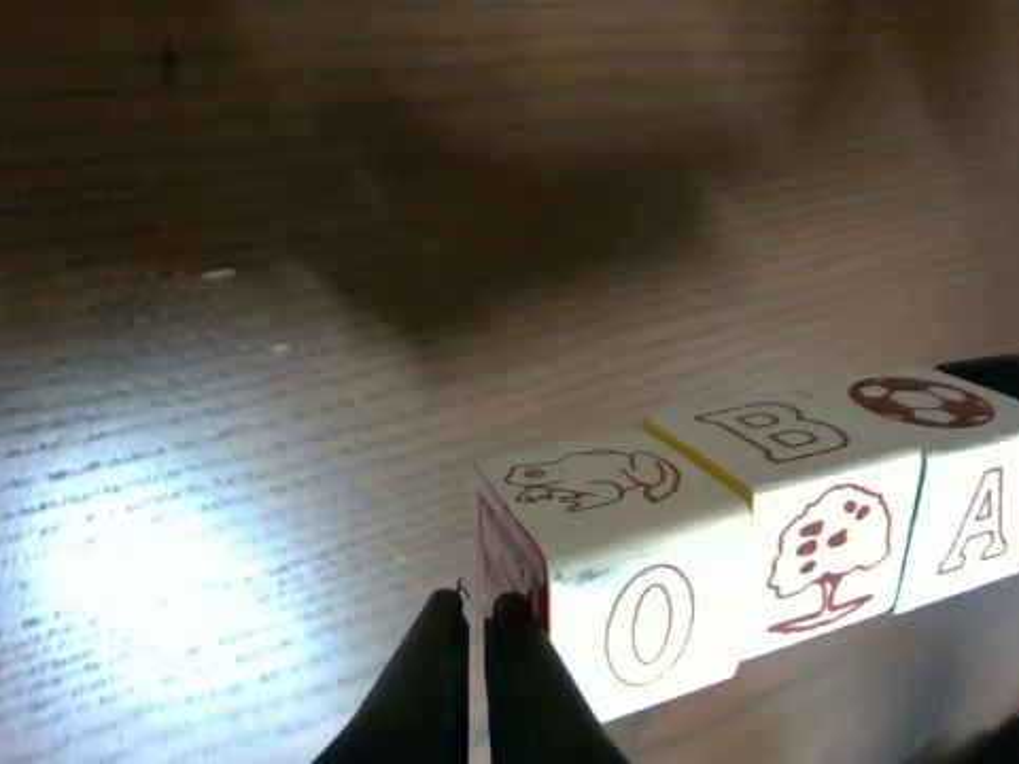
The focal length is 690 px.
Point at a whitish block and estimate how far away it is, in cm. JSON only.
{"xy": [623, 527], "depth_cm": 8.6}
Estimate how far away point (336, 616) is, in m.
0.156
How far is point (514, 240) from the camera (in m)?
0.149
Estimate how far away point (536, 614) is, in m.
0.089
